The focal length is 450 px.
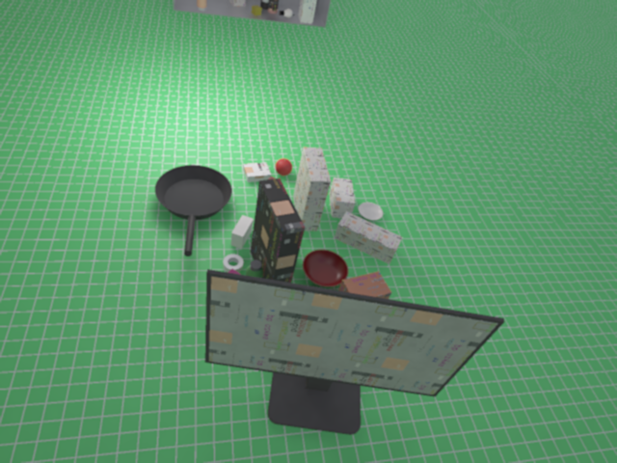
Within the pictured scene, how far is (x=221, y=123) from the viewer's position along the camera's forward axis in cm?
176.1

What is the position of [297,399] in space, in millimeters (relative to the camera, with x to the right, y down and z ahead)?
(-26, 397, 1054)

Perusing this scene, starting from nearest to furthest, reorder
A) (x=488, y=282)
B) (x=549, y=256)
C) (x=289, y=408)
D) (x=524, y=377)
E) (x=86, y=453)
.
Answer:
(x=86, y=453) → (x=289, y=408) → (x=524, y=377) → (x=488, y=282) → (x=549, y=256)

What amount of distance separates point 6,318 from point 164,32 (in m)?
1.632

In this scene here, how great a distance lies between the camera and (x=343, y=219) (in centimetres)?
141.6

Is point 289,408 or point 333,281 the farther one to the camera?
point 333,281

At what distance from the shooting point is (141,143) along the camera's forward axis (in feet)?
5.243

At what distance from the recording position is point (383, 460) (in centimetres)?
100.4

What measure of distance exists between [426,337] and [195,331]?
0.590 metres

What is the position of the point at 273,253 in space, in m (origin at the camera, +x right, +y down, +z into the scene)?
(-0.089, 0.055, 1.135)

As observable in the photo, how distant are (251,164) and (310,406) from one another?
0.865 m

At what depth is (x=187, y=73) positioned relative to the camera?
1.970 meters

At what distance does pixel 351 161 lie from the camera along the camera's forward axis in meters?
1.744

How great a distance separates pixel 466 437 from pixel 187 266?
0.847 m

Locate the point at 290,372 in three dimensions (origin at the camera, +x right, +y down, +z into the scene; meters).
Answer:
(-0.040, 0.317, 1.001)

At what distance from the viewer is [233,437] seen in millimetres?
982

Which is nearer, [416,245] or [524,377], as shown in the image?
[524,377]

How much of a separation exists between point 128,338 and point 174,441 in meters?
0.280

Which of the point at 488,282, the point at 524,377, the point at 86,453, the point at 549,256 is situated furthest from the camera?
the point at 549,256

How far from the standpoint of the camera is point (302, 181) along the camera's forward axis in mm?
1406

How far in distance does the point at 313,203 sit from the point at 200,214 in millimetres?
363

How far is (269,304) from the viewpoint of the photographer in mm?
813

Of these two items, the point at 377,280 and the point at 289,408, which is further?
the point at 377,280
